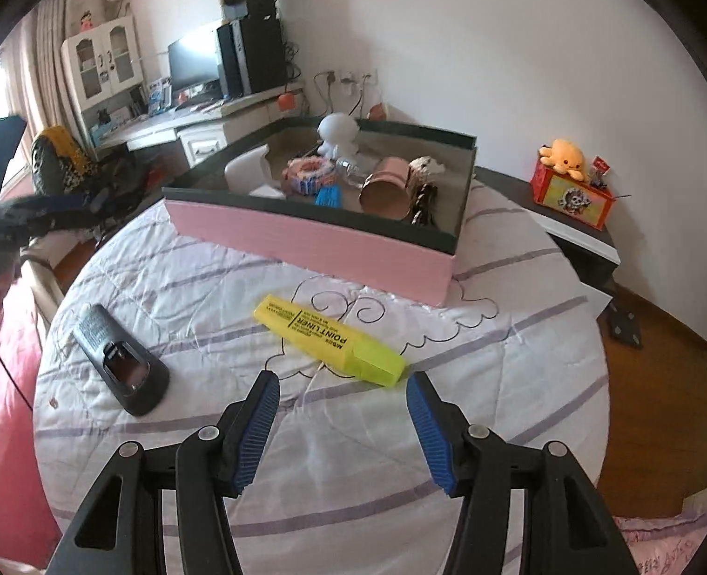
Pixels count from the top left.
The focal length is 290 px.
If you stretched a string from the yellow highlighter at (x=328, y=338) straight to the red toy box at (x=570, y=196), how long would it be?
(A) 1.107m (B) 2.464m (C) 1.652m (D) 0.742m
=> A
Which of the yellow highlighter at (x=328, y=338) and the red toy box at (x=570, y=196) is at the front, depth-wise?
(A) the red toy box (B) the yellow highlighter
=> B
Of pixel (x=183, y=233) and pixel (x=405, y=415), is the latter farther from the camera?
(A) No (B) Yes
=> A
